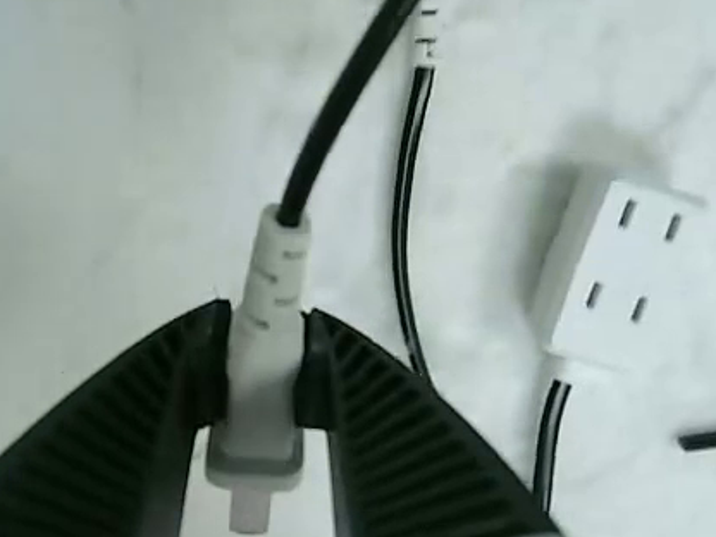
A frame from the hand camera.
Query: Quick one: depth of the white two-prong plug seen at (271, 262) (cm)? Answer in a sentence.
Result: The white two-prong plug seen at (271, 262) sits 11.6 centimeters from the camera.
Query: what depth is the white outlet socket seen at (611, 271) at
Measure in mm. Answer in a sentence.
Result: The camera sees the white outlet socket seen at (611, 271) at a depth of 211 millimeters.
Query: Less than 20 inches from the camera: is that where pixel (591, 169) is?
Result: Yes.
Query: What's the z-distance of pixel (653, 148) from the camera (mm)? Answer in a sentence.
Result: Pixel (653, 148) sits 222 millimeters from the camera.
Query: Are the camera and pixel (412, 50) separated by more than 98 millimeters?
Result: Yes.
